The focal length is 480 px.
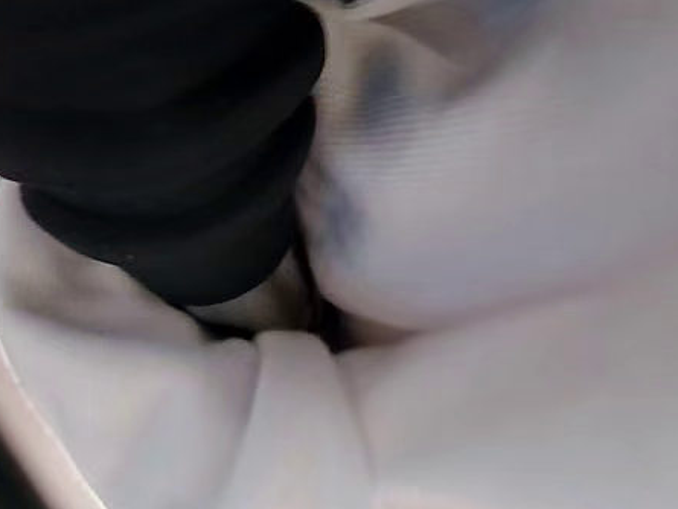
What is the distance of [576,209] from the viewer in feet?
0.255

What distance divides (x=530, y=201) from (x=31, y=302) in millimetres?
79

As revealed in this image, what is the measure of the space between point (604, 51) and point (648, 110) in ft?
0.041

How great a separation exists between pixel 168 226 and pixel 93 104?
0.057ft

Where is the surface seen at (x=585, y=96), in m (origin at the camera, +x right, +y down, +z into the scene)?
(0.036, -0.023, 0.071)

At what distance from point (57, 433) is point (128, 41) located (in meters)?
0.061

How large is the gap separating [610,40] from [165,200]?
65 mm

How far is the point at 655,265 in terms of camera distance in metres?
0.080

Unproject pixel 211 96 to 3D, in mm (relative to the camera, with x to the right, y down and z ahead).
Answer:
(-13, -17, 53)

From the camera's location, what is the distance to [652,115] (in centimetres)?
7.5

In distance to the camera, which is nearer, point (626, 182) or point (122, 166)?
point (122, 166)

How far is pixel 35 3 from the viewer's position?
4.2cm

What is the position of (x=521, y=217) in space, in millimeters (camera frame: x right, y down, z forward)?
(30, -6, 78)

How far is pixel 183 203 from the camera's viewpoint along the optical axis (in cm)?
6.2

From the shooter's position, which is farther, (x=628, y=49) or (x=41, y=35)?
(x=628, y=49)

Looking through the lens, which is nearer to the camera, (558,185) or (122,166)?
(122,166)

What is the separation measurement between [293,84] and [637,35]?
0.051 m

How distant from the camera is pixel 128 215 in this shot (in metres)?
0.063

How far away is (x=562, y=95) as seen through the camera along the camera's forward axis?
0.231 ft

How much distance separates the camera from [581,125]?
7.3 centimetres

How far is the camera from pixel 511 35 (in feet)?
0.222
